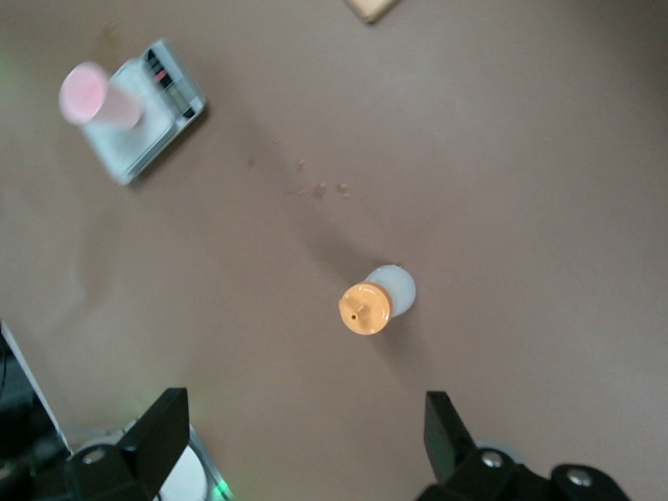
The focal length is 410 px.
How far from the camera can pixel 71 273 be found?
737 millimetres

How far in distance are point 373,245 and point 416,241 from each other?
61 mm

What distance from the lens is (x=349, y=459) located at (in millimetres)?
595

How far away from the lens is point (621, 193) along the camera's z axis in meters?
0.481

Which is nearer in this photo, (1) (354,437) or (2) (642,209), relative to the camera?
(2) (642,209)

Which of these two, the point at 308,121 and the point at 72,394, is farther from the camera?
the point at 72,394

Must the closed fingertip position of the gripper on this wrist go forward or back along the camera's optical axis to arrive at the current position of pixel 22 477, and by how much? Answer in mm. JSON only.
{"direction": "back", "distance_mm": 63}

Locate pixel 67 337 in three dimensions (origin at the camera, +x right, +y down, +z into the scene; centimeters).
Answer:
(-50.4, 15.9, 74.8)

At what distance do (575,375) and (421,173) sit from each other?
1.061 ft

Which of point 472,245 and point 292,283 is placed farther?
point 292,283

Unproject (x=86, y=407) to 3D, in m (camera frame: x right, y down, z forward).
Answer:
(-0.465, 0.288, 0.742)

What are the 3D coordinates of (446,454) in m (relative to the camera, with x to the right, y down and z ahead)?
(0.032, 0.060, 0.119)

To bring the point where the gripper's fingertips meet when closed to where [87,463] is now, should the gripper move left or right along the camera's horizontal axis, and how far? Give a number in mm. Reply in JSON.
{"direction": "left", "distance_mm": 53}

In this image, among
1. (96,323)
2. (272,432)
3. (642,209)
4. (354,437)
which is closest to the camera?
(642,209)

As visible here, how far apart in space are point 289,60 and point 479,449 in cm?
60.3

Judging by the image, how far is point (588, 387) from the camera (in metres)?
0.499

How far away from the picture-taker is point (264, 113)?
61.2 cm

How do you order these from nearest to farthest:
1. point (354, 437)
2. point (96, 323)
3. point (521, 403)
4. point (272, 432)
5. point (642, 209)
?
1. point (642, 209)
2. point (521, 403)
3. point (354, 437)
4. point (272, 432)
5. point (96, 323)

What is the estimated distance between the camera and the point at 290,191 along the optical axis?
1.983ft

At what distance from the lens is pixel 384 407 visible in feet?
1.890

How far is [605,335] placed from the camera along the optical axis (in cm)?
49.1

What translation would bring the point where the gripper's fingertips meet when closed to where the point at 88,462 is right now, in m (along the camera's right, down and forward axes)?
(-0.053, -0.006, -0.062)

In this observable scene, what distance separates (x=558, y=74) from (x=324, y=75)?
30.8 centimetres

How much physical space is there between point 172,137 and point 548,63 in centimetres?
54.3

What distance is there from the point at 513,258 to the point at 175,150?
541 mm

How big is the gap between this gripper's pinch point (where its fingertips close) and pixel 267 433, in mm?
530

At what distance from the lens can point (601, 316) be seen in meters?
0.492
